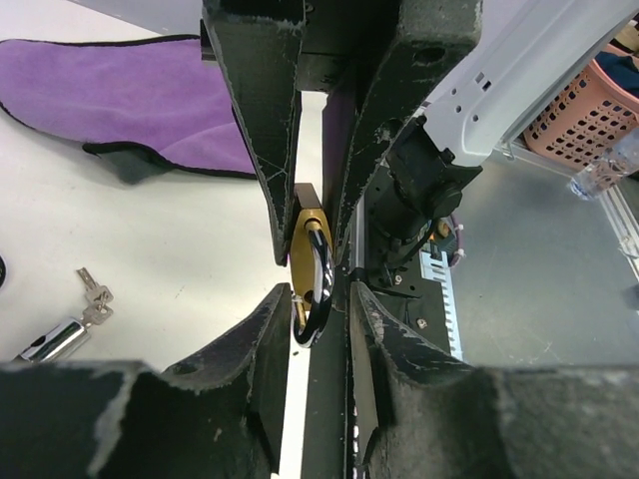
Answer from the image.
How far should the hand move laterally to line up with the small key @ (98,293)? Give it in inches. Maybe 7.4in left.
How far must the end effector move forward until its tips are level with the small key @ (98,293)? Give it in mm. About 94mm, forward only.
